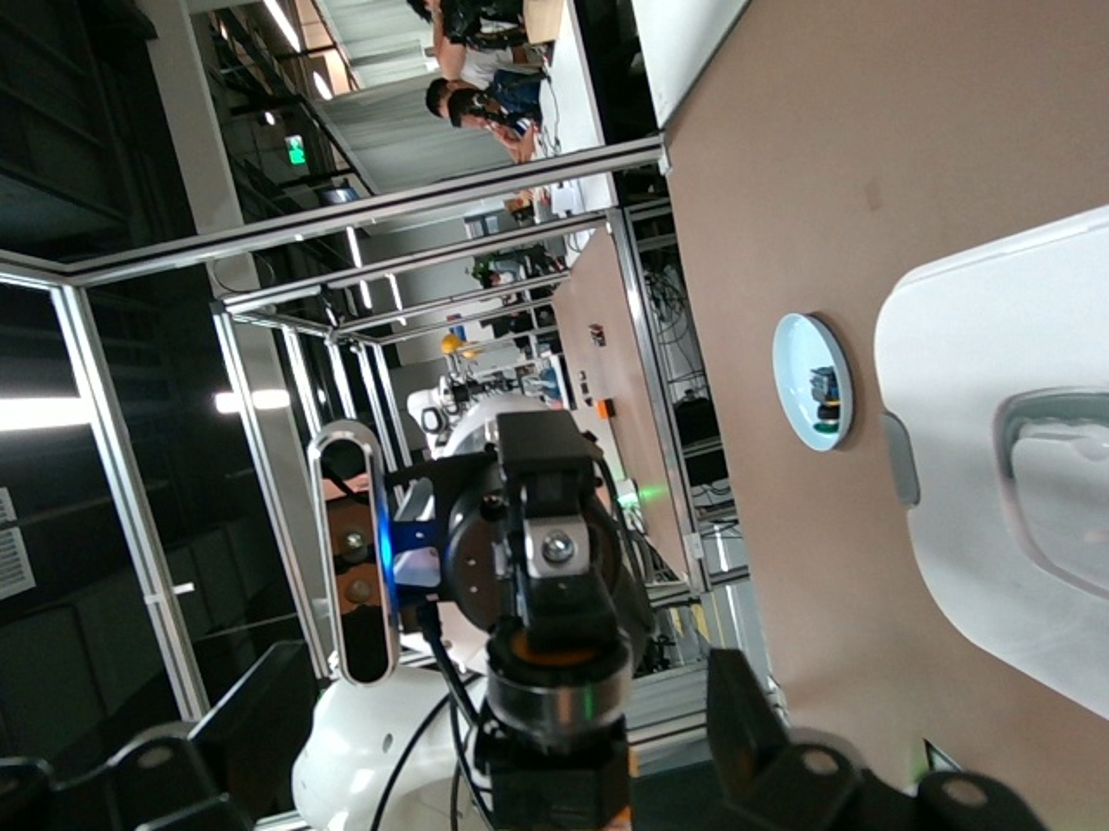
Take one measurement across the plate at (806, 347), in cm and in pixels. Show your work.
Physical span ≈ 17.6 cm
Edges: (803, 315), (823, 451)
Span in the image = √((823 − 803)² + (451 − 315)²) = 137 px
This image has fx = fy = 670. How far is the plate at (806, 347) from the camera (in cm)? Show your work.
Distance = focal length × physical span / span in the image = 670 × 17.6 / 137 = 86.1 cm
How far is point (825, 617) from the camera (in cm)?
103.8
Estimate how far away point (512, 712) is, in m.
0.158
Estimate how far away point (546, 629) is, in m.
0.165
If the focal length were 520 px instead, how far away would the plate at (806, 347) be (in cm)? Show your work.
Distance = focal length × physical span / span in the image = 520 × 17.6 / 137 = 66.8 cm
